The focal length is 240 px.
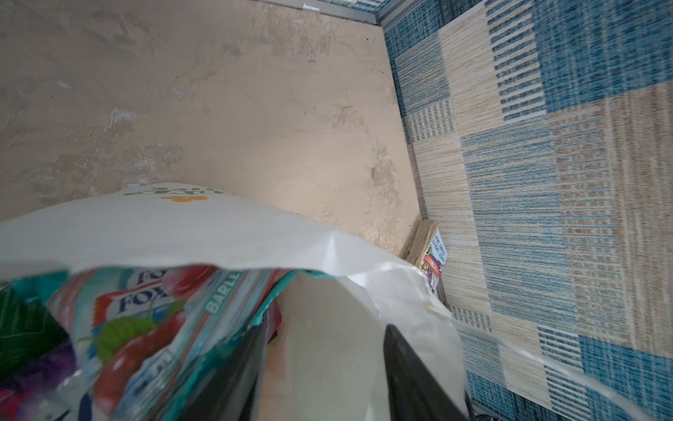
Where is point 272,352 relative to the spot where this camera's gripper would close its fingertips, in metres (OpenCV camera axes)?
(-0.046, 0.076, 0.120)

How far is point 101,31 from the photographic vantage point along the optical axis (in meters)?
0.246

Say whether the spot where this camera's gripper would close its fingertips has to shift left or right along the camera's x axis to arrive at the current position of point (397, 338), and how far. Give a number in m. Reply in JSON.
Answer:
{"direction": "right", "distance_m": 0.027}

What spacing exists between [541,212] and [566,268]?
10.8 centimetres

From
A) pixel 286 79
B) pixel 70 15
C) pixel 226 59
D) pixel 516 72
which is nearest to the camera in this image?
pixel 70 15

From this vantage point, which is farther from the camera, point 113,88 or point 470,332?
point 470,332

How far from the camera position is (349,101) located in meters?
0.459

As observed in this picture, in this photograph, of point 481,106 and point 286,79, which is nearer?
point 286,79

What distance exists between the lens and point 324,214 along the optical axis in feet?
1.340

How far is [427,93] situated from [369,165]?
0.232m

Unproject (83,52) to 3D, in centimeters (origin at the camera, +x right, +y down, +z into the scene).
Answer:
(-24.2, -14.3, 23.7)

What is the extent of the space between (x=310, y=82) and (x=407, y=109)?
306 mm

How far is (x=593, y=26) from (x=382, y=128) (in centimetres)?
32.9

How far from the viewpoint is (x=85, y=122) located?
0.769ft

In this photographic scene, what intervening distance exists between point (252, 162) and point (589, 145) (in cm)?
53.2

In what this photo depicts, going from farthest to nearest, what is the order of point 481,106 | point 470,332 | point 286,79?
point 470,332 > point 481,106 > point 286,79

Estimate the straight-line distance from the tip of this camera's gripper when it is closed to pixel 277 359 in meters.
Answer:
0.142

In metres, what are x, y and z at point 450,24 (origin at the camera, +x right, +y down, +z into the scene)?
(0.260, -0.340, 0.477)

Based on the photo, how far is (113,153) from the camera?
0.246m

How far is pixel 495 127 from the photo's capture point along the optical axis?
46.7cm

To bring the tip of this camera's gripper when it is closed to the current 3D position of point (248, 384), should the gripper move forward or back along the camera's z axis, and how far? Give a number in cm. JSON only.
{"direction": "back", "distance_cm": 2.9}

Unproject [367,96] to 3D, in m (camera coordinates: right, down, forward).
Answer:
(0.093, -0.210, 0.494)

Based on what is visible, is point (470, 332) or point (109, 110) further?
point (470, 332)

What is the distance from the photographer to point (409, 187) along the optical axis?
1.864 feet

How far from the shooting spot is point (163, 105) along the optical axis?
0.275m

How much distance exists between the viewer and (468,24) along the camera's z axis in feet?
1.488

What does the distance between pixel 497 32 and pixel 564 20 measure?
0.288ft
